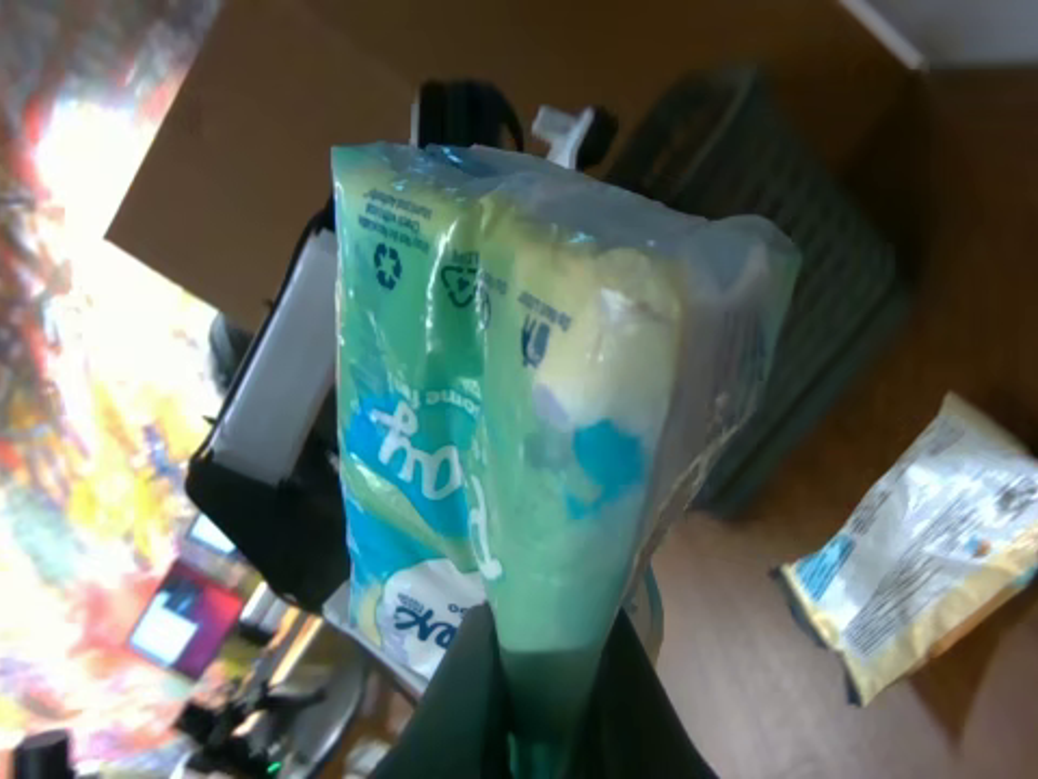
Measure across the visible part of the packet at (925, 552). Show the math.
Actual size ≈ 18.5 cm
Edges: (831, 649), (1025, 451)
Apparent size = √((1025 - 831)² + (649 - 451)²) = 277 px
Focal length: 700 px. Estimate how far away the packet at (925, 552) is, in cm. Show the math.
Depth = focal length · actual size / apparent size = 700 · 18.5 / 277 = 46.8 cm
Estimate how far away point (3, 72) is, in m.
2.726
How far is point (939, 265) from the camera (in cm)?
68.2
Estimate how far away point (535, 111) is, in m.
0.919
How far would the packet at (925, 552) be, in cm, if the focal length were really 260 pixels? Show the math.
Depth = focal length · actual size / apparent size = 260 · 18.5 / 277 = 17.4 cm
